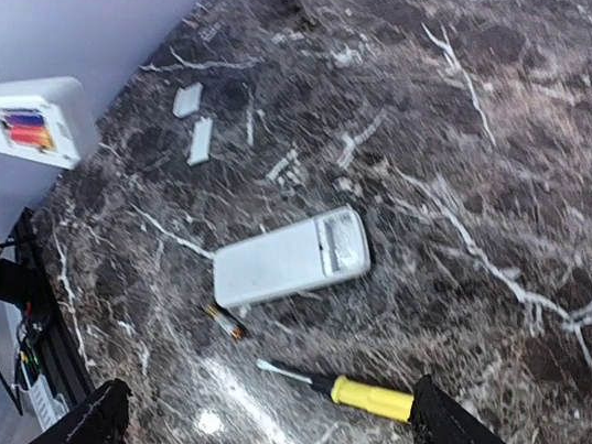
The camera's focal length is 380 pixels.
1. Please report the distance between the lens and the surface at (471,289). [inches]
9.6 in
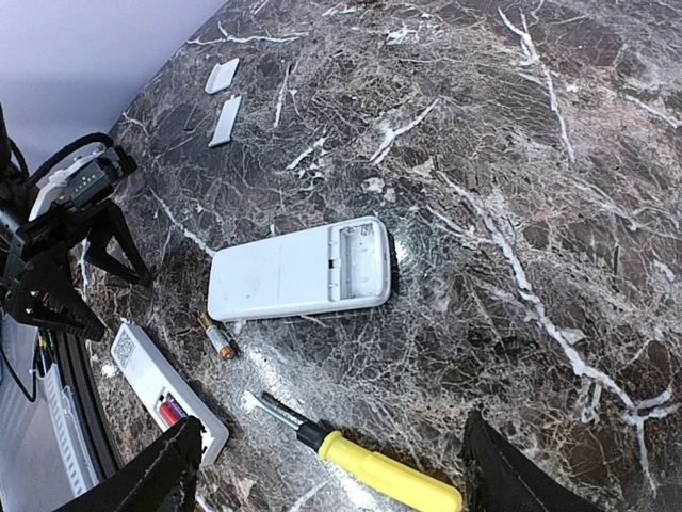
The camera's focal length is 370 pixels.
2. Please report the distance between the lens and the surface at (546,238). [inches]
7.1 in
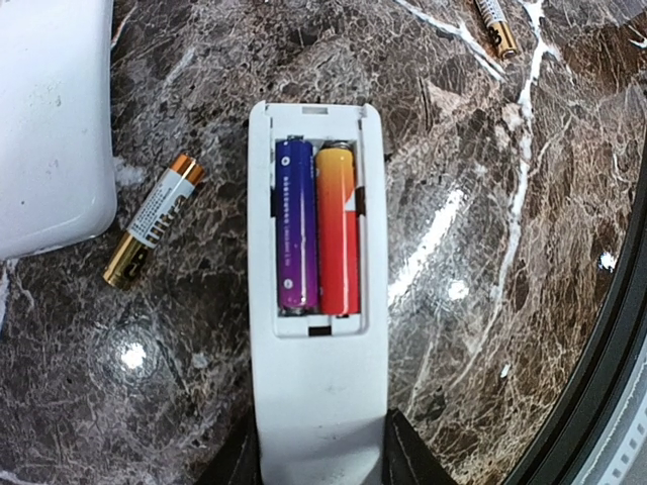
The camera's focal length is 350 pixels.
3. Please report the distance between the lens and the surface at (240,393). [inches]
3.9 in
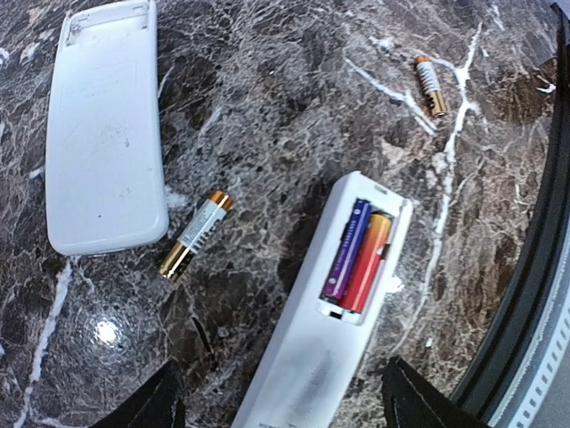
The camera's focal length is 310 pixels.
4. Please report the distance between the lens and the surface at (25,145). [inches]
4.6 in
